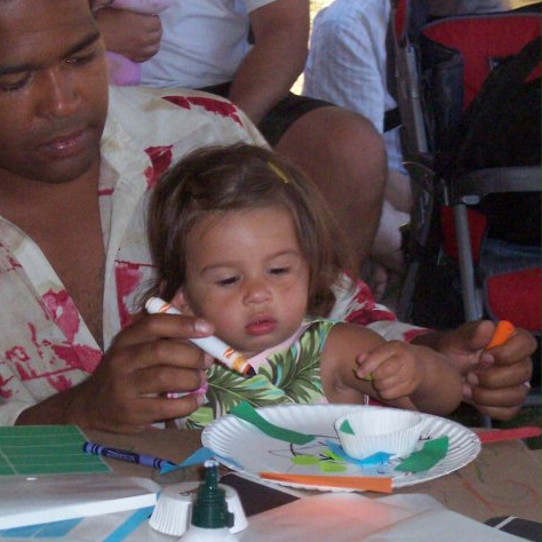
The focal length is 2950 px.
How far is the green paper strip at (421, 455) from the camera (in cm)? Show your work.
Endpoints: (405, 473), (446, 436)
True span ≈ 4.9 cm
Span in the image = √((446 − 405)² + (473 − 436)²) = 55 px
Depth = focal length × true span ÷ span in the image = 2950 × 4.9 ÷ 55 = 262.8 cm
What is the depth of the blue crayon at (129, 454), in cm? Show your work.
Endpoints: (82, 446), (173, 467)
True span ≈ 8.2 cm
Span in the image = √((173 − 82)² + (467 − 446)²) = 93 px
Depth = focal length × true span ÷ span in the image = 2950 × 8.2 ÷ 93 = 260.1 cm
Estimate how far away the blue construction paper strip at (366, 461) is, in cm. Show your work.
Endpoints: (327, 447), (391, 461)
True span ≈ 5.7 cm
Span in the image = √((391 − 327)² + (461 − 447)²) = 66 px
Depth = focal length × true span ÷ span in the image = 2950 × 5.7 ÷ 66 = 254.8 cm
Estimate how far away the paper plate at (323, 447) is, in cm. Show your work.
Endpoints: (202, 441), (481, 450)
True span ≈ 24.6 cm
Span in the image = √((481 − 202)² + (450 − 441)²) = 279 px
Depth = focal length × true span ÷ span in the image = 2950 × 24.6 ÷ 279 = 260.1 cm
